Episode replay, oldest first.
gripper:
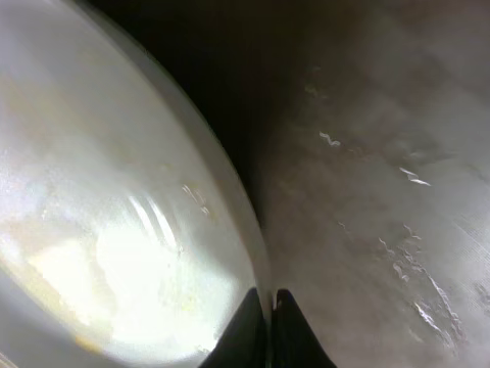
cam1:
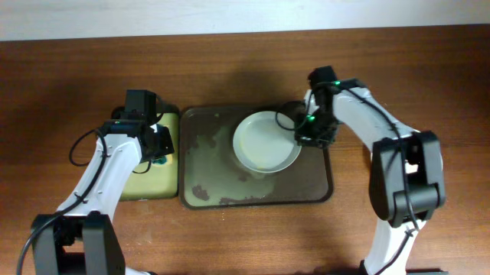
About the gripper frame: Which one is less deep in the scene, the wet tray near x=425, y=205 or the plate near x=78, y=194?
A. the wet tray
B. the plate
A
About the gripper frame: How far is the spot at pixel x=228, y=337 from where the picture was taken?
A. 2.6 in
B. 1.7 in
A
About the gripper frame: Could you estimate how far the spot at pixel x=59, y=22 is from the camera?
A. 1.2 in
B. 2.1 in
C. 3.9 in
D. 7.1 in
C
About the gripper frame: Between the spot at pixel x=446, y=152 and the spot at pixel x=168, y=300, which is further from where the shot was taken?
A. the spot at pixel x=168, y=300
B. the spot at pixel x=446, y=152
A
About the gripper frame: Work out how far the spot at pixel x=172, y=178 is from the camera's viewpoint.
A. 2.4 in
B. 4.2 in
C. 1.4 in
B
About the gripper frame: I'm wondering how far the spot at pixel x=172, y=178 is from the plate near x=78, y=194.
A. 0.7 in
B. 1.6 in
B
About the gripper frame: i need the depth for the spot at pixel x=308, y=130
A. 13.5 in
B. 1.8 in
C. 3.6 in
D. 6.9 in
C
